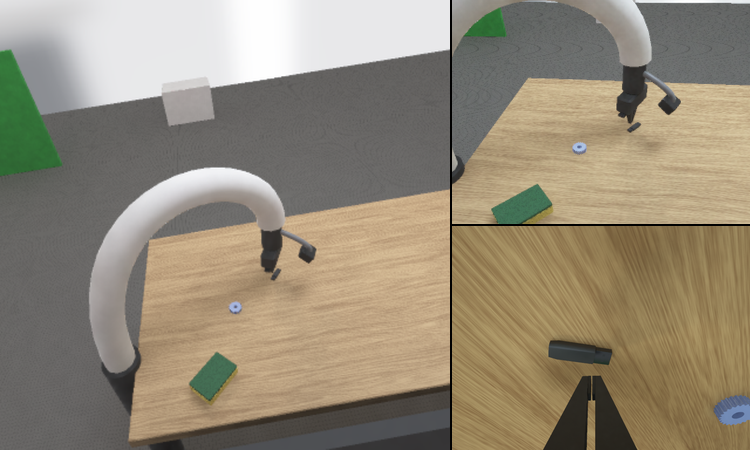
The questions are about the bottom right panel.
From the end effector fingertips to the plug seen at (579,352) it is 2.0 centimeters.
